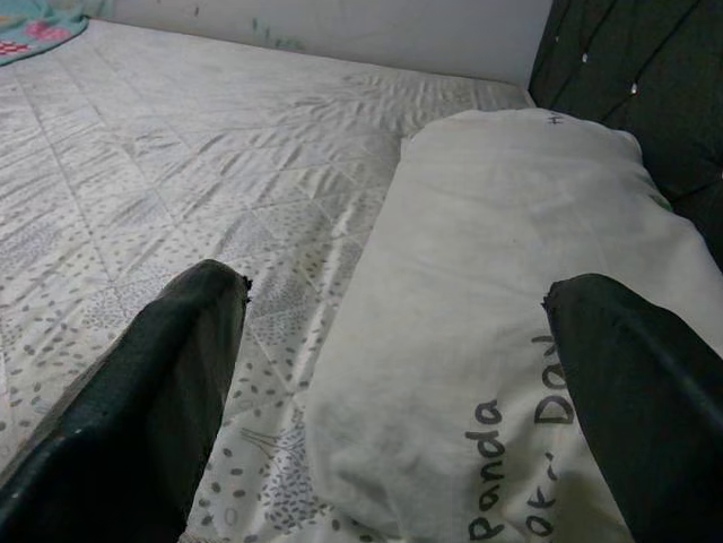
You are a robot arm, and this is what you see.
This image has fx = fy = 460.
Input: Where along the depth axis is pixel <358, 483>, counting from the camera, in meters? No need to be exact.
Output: Roughly 0.29 meters.
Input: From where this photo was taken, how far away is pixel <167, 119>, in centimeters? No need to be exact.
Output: Roughly 84 centimeters.
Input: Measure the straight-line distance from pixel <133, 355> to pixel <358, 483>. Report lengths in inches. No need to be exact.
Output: Roughly 10 inches.
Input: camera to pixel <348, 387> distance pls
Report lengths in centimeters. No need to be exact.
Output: Roughly 30 centimeters.
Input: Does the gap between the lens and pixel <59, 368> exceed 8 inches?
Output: Yep.
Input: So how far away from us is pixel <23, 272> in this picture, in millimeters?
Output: Roughly 473 millimeters.
